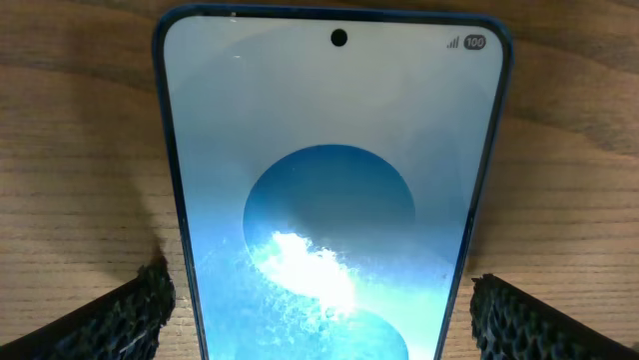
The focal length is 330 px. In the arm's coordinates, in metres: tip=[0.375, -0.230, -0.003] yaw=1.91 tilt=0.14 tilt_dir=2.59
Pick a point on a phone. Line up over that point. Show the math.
Phone: at (331, 105)
Spot straight below the gripper: (318, 292)
Offset right in the picture ≈ 0.002 m
Offset up in the picture ≈ 0.054 m
Picture right, in the arm's axes = (cos(yaw), sin(yaw)) = (cos(1.91), sin(1.91)) = (-0.333, 0.943)
Picture up, in the arm's axes = (-sin(yaw), cos(yaw)) = (-0.943, -0.333)
Move = offset right · picture right + offset up · picture up = 0.002 · (-0.333, 0.943) + 0.054 · (-0.943, -0.333) = (-0.052, -0.016) m
Goal = tip + move = (0.375, -0.230) + (-0.052, -0.016) = (0.323, -0.246) m
Distance to move = √((-0.052)² + (-0.016)²) = 0.054 m
Lined up before the move (within 0.02 m)? 0.054 ≥ 0.02, so no
